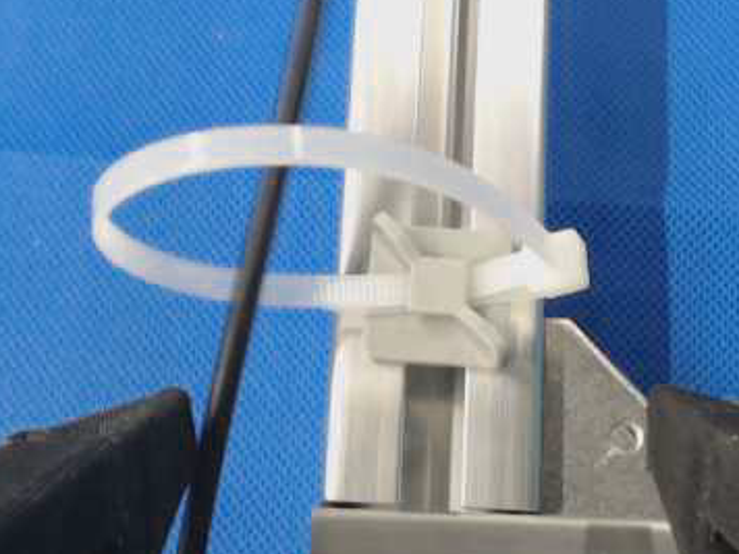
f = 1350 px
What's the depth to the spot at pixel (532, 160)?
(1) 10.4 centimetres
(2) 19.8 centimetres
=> (2) 19.8 centimetres
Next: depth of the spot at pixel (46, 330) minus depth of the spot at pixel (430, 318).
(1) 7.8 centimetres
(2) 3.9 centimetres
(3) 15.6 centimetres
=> (2) 3.9 centimetres
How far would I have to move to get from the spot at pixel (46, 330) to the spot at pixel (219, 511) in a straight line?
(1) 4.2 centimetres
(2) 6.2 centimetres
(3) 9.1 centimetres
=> (1) 4.2 centimetres
